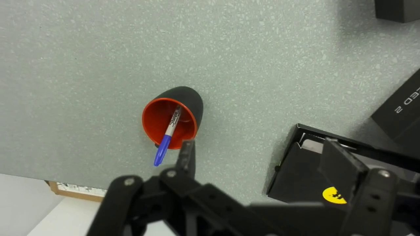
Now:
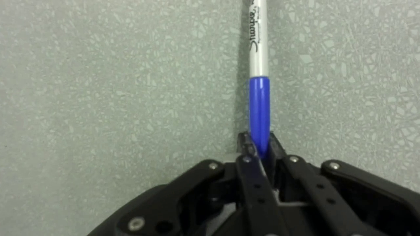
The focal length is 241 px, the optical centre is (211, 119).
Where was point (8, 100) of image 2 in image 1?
[83, 27]
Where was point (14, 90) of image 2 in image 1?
[88, 22]
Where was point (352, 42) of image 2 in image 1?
[282, 18]
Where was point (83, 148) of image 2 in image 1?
[134, 62]
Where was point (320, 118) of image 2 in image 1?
[265, 53]
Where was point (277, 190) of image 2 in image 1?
on the gripper
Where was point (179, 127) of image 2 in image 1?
[195, 53]
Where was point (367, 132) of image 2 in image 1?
[284, 61]
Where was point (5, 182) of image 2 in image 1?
[72, 83]
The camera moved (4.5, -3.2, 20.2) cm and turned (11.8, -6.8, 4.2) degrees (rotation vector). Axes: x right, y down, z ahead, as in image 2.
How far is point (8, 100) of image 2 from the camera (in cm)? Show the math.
In image 1: (83, 27)
Lens distortion: small
Corrected for the turn = (83, 27) rotated by (-11.8, 6.8, -4.2) degrees = (119, 91)
Shift in x = 119 - 8 = 111 px
Pixels from centre = 119 - 211 = -92 px
Depth = (focal length * move right - pixels from centre * move ahead) / shift = (241 * 4.5 - (-92) * 20.2) / 111 = (1084.5 - (-1858.4)) / 111 = 2942.9 / 111 = 26.5 cm
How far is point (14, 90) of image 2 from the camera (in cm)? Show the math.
In image 1: (88, 22)
Lens distortion: small
Corrected for the turn = (88, 22) rotated by (-11.8, 6.8, -4.2) degrees = (123, 86)
Shift in x = 123 - 14 = 109 px
Pixels from centre = 123 - 211 = -88 px
Depth = (focal length * move right - pixels from centre * move ahead) / shift = (241 * 4.5 - (-88) * 20.2) / 109 = (1084.5 - (-1777.6)) / 109 = 2862.1 / 109 = 26.3 cm
